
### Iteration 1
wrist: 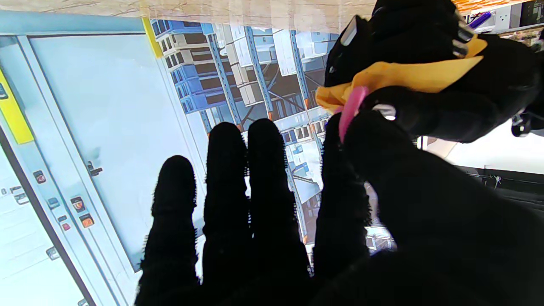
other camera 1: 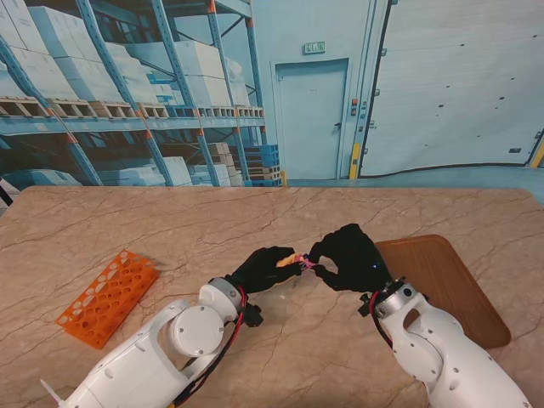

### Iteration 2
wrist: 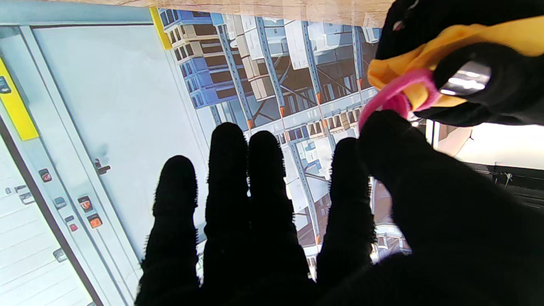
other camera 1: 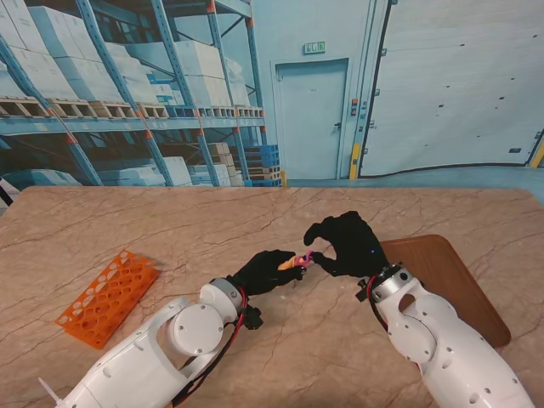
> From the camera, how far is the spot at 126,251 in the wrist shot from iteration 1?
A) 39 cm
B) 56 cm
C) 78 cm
A)
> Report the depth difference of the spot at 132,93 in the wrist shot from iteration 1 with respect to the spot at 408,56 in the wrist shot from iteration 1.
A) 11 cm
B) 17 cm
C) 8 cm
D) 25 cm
D)
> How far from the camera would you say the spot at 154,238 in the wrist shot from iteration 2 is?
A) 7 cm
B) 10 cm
B)
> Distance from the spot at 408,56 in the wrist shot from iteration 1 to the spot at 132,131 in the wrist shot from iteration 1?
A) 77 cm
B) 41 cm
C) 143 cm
B)
